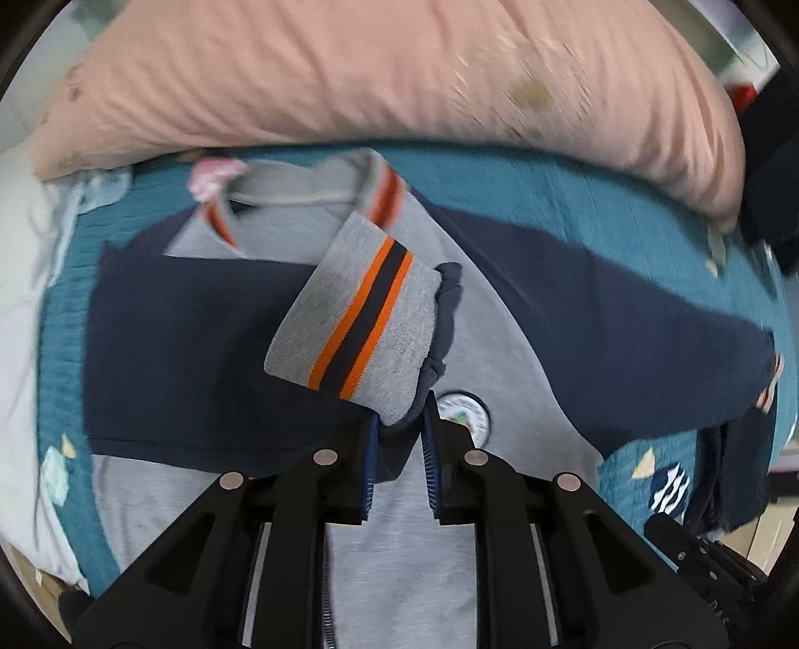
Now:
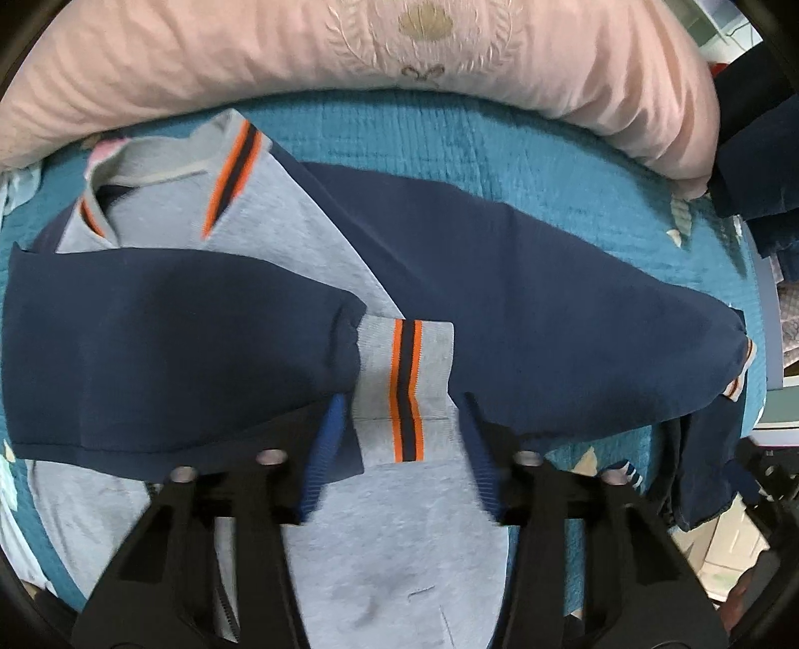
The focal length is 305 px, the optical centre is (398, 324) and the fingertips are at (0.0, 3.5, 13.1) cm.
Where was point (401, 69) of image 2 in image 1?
[506, 129]
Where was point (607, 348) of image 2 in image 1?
[660, 363]
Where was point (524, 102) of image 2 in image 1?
[594, 159]
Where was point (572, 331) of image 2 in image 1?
[634, 348]
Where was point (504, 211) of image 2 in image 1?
[583, 251]
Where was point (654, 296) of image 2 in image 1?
[696, 320]
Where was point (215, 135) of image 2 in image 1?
[346, 169]
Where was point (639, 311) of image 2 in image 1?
[683, 333]
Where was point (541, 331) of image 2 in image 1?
[611, 352]
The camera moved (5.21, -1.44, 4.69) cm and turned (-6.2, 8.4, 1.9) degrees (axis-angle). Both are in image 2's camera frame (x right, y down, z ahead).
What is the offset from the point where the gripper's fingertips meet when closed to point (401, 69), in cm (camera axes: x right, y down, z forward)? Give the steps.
Same point in image 1: (506, 129)
Lens distortion: too large to triangulate
Estimated depth ≈ 15.6 cm
Right of the camera ≈ 0.2 cm
Down from the camera ≈ -17.7 cm
Offset = (right, down, depth) - fingertips = (0.2, -17.7, 15.6) - (0.0, 3.5, 13.1) = (0.2, -21.2, 2.5) cm
If I closed now, would that point be between the fingertips? no
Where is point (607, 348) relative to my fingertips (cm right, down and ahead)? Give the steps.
Same point in image 1: (660, 363)
Lens distortion: too large to triangulate
Estimated depth ≈ 19.2 cm
Right of the camera ≈ 16.0 cm
Down from the camera ≈ 1.8 cm
Offset = (right, down, depth) - fingertips = (16.0, 1.8, 19.2) - (0.0, 3.5, 13.1) = (16.0, -1.7, 6.1) cm
If I closed now, would that point be between the fingertips? no
